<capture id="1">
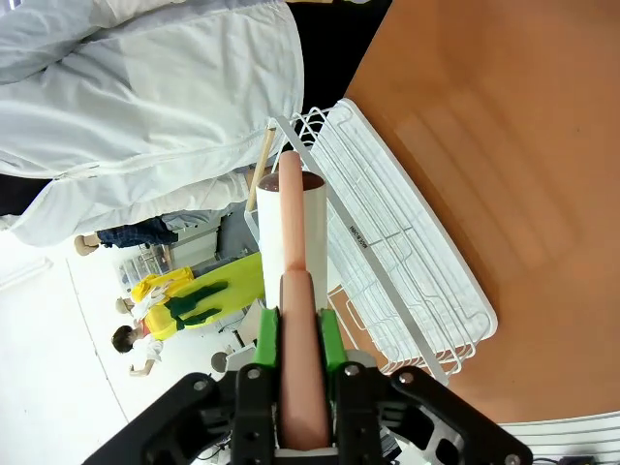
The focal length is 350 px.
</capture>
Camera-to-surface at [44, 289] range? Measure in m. 3.655 m.
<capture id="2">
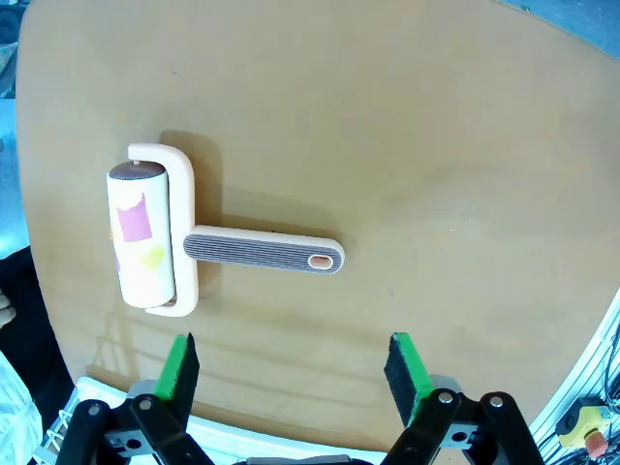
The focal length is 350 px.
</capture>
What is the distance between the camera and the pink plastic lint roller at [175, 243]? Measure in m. 0.234 m.
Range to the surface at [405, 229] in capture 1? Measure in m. 0.528 m.
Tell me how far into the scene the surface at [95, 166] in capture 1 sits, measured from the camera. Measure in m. 0.477 m.
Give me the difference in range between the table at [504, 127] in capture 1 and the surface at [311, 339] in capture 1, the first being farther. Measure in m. 0.194 m.
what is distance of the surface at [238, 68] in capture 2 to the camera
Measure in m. 0.202 m.
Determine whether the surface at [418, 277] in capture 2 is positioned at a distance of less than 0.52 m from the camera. Yes.
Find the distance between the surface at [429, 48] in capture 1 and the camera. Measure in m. 0.363 m.
